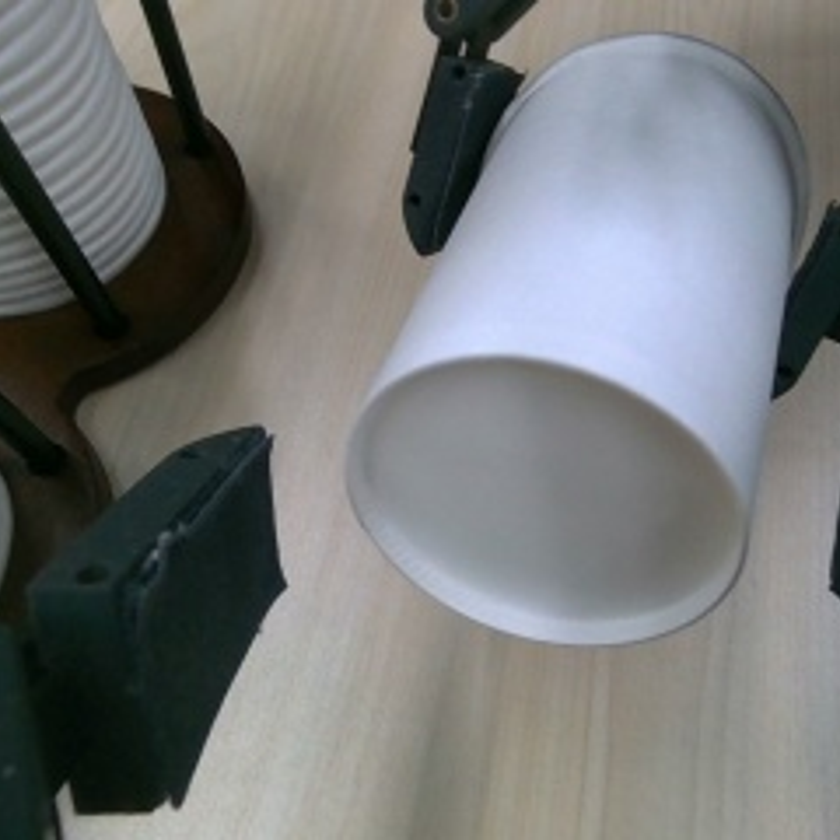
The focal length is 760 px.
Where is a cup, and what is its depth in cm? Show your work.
Pixel: (551, 467)
Opposite edges: (416, 304), (771, 367)
Span in the image = sqrt((771 - 416)^2 + (367 - 304)^2) = 361 px
True span ≈ 4.9 cm
Depth = focal length * true span / span in the image = 760 * 4.9 / 361 = 10.3 cm
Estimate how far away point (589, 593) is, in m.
0.110
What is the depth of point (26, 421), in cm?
16.0
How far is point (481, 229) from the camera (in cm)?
11.1
